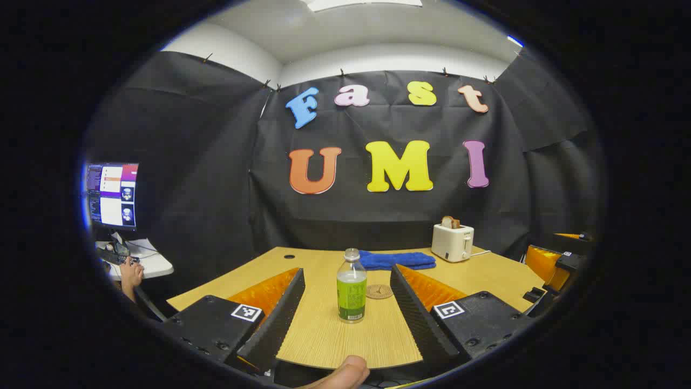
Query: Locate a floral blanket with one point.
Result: Not in the image
Query: If you measured straight from pixel (380, 299) to pixel (344, 250) with a ruler, what would you get (cm)? Roughly is fine.
Result: 45
Query: round brown coaster visible?
Result: Yes
Query: Estimate the distance between the camera and pixel (351, 312). (in cm) Roughly is fine.
Result: 26
